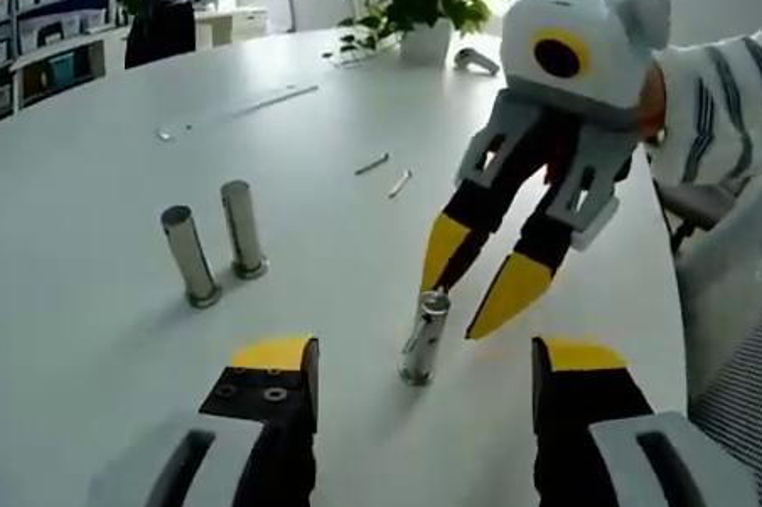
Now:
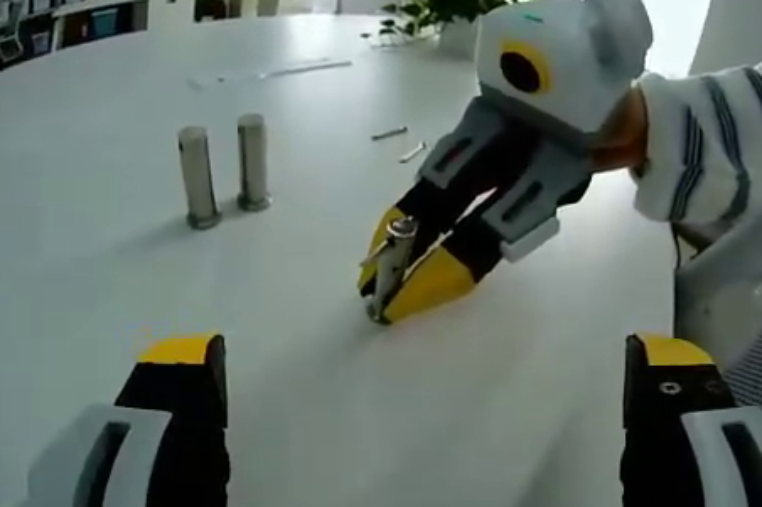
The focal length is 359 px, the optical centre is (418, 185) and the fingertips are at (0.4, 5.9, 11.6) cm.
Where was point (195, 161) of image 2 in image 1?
[185, 241]
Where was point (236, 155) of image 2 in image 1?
[224, 223]
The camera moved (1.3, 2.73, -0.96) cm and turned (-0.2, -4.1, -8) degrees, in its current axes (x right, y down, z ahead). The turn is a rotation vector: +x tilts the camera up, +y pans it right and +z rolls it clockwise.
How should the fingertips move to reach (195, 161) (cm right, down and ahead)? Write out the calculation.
In image 1: (185, 241)
Lens distortion: too large to triangulate
Depth ≈ 18.4 cm
Right of the camera ≈ -13.3 cm
Down from the camera ≈ -1.5 cm
Offset = (right, down, depth) − fingertips = (-13.3, -1.5, 18.4) − (0.4, 5.9, 11.6) = (-13.7, -7.4, 6.8) cm
Between the fingers? no
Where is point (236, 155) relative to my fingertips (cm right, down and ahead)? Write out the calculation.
In image 1: (224, 223)
Lens distortion: too large to triangulate
Depth ≈ 28.8 cm
Right of the camera ≈ -16.1 cm
Down from the camera ≈ -2.6 cm
Offset = (right, down, depth) − fingertips = (-16.1, -2.6, 28.8) − (0.4, 5.9, 11.6) = (-16.5, -8.5, 17.2) cm
Between the fingers? no
